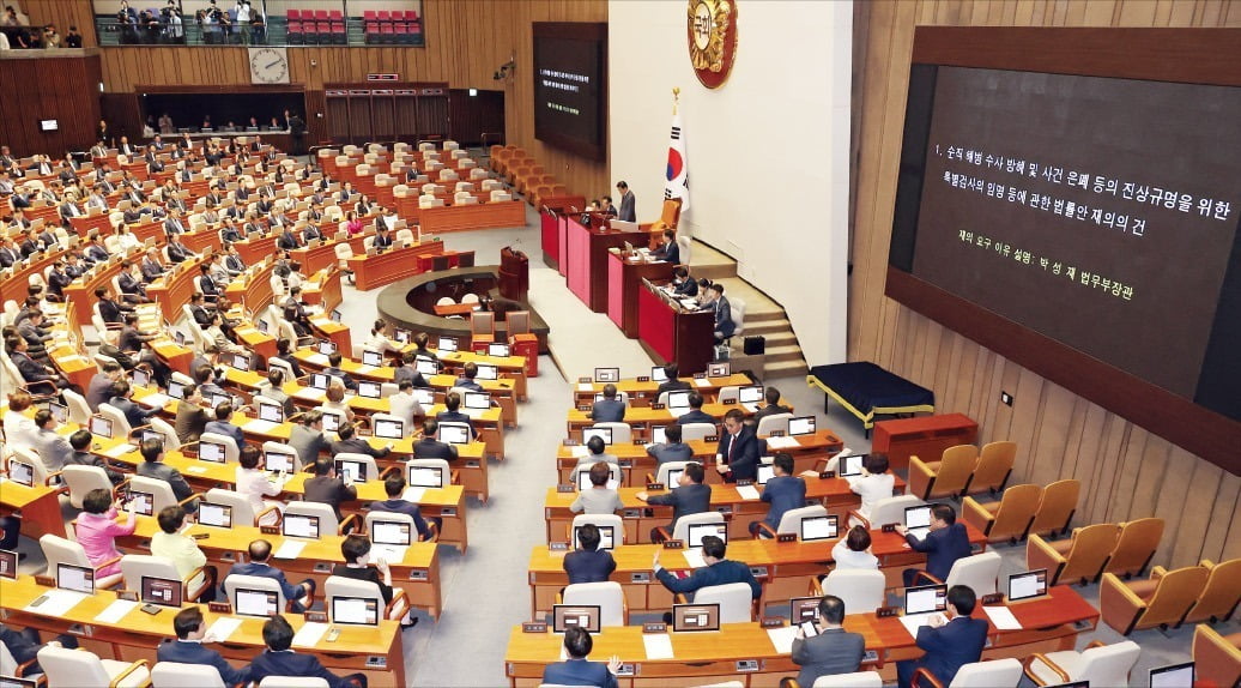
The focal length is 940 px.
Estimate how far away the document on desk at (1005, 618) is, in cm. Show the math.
Edge pixels: (983, 608), (1022, 627)
True size ≈ 32.9 cm
Size in pixels = √((1022 - 983)² + (627 - 608)²) = 43 px
Depth = focal length · true size / size in pixels = 940 · 32.9 / 43 = 719.2 cm
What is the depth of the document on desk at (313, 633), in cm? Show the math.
Edge pixels: (293, 644), (329, 624)
True size ≈ 29.7 cm
Size in pixels = √((329 - 293)² + (644 - 624)²) = 41 px
Depth = focal length · true size / size in pixels = 940 · 29.7 / 41 = 680.9 cm
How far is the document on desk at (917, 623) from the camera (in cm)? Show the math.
Edge pixels: (907, 631), (942, 612)
True size ≈ 29.8 cm
Size in pixels = √((942 - 907)² + (631 - 612)²) = 40 px
Depth = focal length · true size / size in pixels = 940 · 29.8 / 40 = 700.3 cm
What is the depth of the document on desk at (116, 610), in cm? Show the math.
Edge pixels: (94, 619), (138, 603)
True size ≈ 34.9 cm
Size in pixels = √((138 - 94)² + (619 - 603)²) = 47 px
Depth = focal length · true size / size in pixels = 940 · 34.9 / 47 = 698.0 cm
